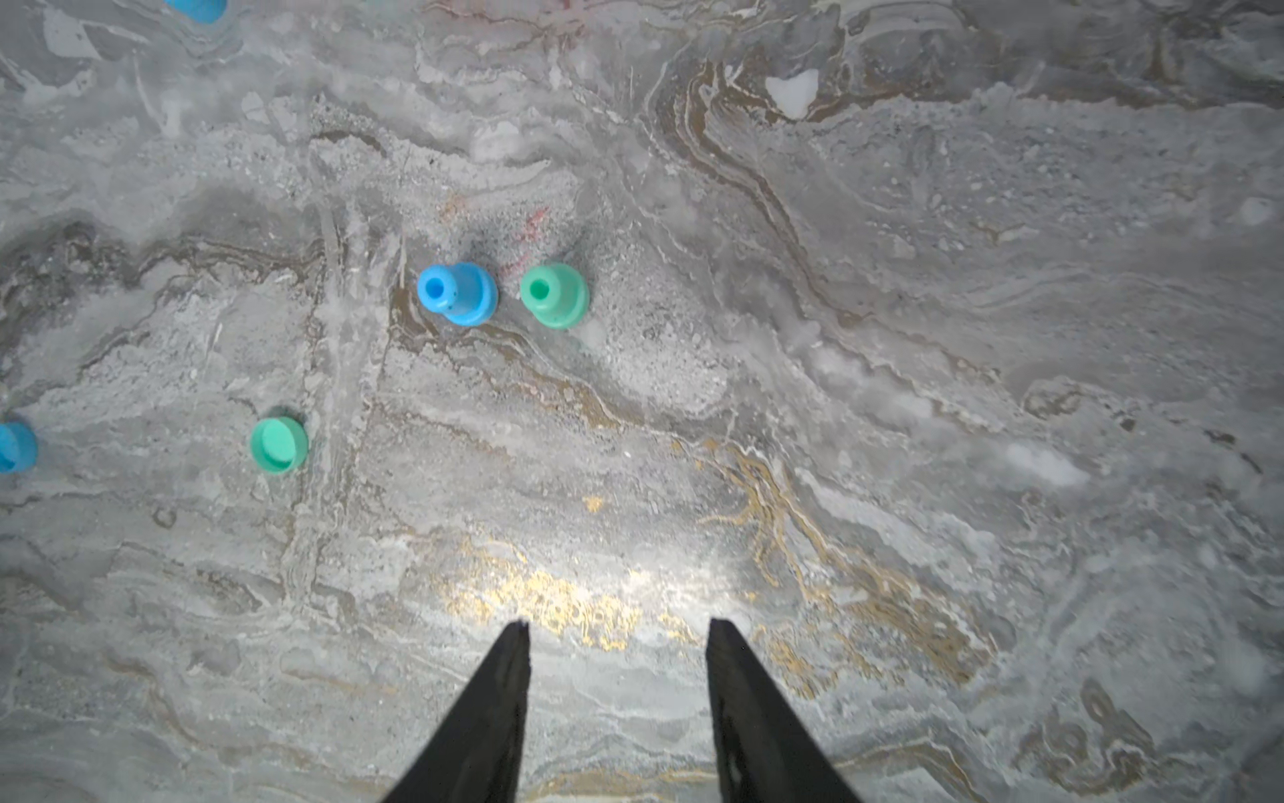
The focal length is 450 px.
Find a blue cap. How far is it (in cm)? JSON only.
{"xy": [457, 288], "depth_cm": 17.8}
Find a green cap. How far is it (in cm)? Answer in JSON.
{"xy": [278, 439], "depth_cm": 22.7}
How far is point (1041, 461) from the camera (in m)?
0.188
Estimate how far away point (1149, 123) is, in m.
0.173
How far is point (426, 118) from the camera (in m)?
0.207
